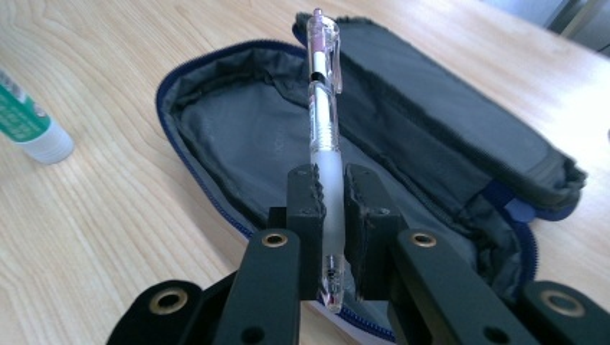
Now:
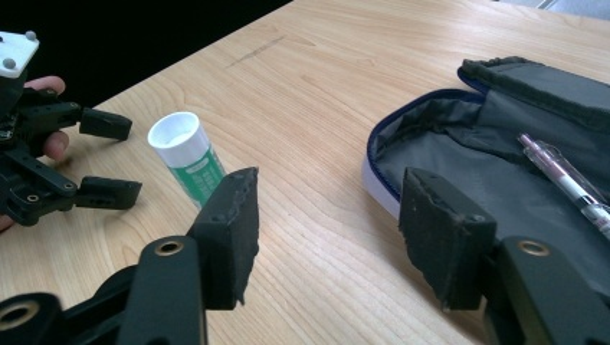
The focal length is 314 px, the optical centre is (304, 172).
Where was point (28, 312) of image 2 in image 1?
on the gripper
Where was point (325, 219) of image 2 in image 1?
[145, 148]
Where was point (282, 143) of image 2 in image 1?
[131, 71]
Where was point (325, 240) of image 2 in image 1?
[137, 167]
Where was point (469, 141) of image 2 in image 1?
[295, 91]
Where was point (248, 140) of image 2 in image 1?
[98, 64]
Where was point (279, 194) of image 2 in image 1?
[110, 121]
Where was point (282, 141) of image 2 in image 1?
[131, 70]
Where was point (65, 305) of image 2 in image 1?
out of view
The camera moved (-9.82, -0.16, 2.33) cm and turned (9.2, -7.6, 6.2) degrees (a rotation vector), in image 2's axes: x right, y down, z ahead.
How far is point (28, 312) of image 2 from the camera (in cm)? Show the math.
Match in image 1: it moves with the camera, so can't triangulate
Depth by eye ≈ 5.3 cm
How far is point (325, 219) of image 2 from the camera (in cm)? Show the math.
Match in image 1: (145, 148)
Lens distortion: small
With the camera's turn undone = (145, 148) rotated by (-9.2, 7.6, -6.2) degrees = (195, 213)
Shift in x = 195 − 325 = -130 px
Pixels from centre = 195 − 304 = -109 px
Depth = (focal length × move right − pixels from centre × move ahead) / shift = (314 × (-9.82) − (-109) × 2.33) / (-130) = (-3083.48 − (-253.97)) / (-130) = -2829.51 / (-130) = 21.8 cm
